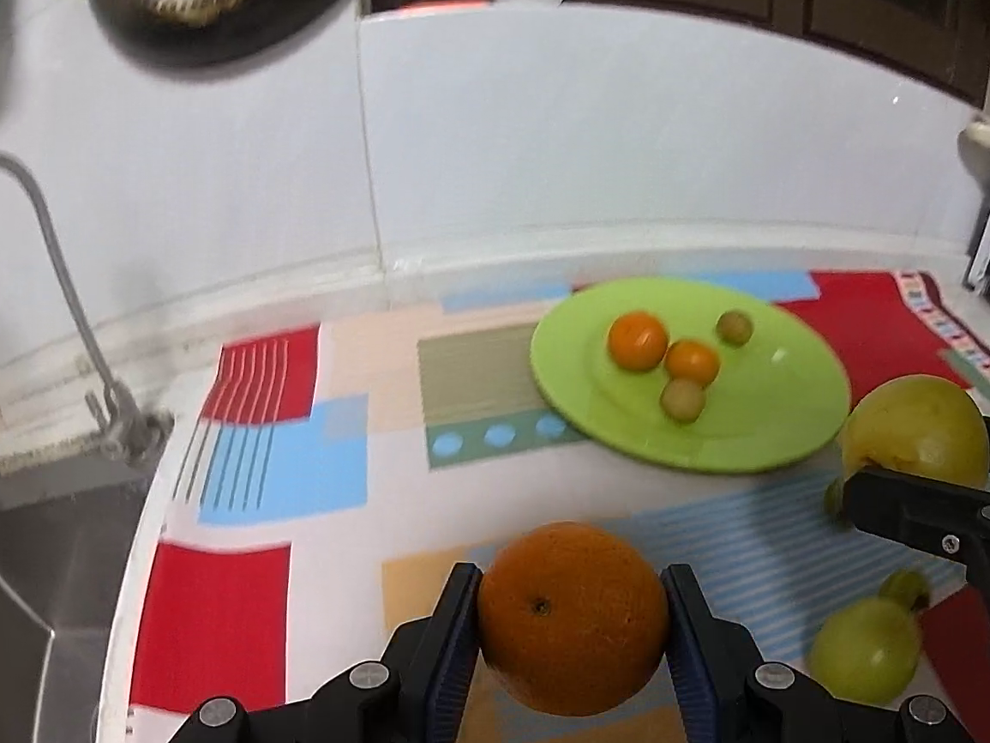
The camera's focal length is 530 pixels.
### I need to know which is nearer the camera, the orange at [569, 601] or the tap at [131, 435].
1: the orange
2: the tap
1: the orange

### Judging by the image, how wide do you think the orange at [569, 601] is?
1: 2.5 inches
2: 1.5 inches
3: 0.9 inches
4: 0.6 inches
2: 1.5 inches

